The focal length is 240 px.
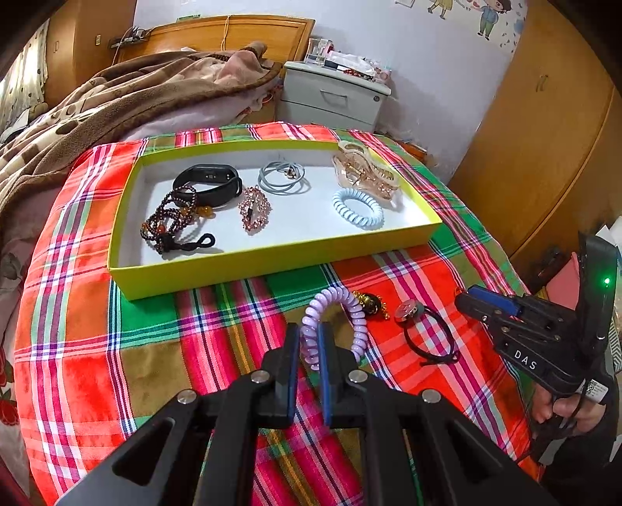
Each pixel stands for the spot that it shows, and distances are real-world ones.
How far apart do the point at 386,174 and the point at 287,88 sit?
2.480ft

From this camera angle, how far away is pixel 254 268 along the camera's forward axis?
153 millimetres

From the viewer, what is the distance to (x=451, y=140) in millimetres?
1065

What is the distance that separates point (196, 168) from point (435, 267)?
25.4 cm

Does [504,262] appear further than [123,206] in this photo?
Yes

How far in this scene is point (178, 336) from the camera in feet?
0.408

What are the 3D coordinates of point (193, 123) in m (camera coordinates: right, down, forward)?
(-0.264, -0.333, 0.434)

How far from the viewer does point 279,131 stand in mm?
311

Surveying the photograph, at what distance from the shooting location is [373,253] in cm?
20.5

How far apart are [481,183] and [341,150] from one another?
3.581ft

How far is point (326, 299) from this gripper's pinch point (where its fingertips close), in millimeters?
22

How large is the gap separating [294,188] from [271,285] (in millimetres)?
116

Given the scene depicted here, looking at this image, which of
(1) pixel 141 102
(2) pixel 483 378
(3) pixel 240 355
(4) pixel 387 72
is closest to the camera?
(3) pixel 240 355

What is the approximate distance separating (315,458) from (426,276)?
0.177m

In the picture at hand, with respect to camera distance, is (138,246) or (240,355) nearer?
(240,355)

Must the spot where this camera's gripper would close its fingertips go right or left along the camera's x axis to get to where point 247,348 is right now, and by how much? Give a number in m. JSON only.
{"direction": "left", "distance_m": 0.035}

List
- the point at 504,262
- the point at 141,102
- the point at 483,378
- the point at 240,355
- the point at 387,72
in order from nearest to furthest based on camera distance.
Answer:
the point at 240,355, the point at 483,378, the point at 504,262, the point at 141,102, the point at 387,72

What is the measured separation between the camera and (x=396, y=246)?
206 mm

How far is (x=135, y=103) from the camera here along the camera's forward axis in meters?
0.324

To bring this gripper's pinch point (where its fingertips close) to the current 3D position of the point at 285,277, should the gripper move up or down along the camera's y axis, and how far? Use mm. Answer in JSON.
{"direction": "up", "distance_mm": 28}

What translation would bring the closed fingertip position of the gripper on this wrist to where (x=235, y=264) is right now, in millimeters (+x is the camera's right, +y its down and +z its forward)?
(-43, -37, 11)

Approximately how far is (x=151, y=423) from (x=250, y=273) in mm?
117

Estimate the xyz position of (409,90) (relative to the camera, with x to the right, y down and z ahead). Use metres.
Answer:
(0.554, -0.959, 0.941)

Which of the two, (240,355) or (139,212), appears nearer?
(240,355)

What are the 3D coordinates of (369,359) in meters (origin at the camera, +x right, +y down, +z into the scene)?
(0.040, 0.060, 0.145)

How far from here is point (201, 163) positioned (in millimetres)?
216

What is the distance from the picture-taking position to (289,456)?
0.327ft
